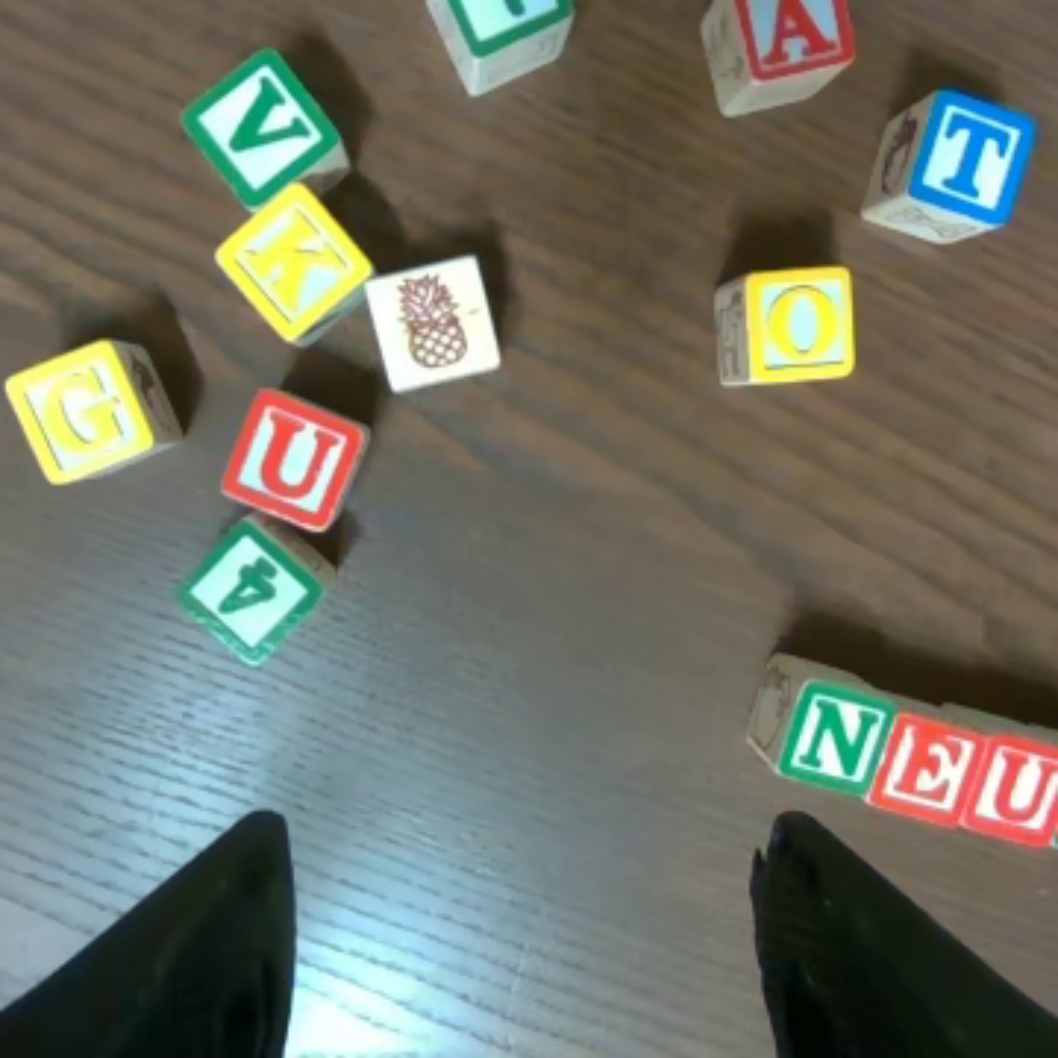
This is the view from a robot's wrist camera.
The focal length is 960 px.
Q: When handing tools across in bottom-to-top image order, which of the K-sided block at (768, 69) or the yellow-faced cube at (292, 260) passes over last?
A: The K-sided block.
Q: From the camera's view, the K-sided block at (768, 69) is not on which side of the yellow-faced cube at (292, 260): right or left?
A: Left.
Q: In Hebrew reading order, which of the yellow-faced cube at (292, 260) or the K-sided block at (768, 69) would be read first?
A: The K-sided block.
